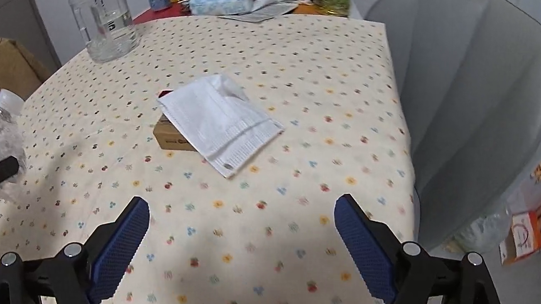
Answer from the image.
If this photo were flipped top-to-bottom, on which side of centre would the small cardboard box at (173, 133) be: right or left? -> Left
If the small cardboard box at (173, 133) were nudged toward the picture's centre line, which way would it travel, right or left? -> Right
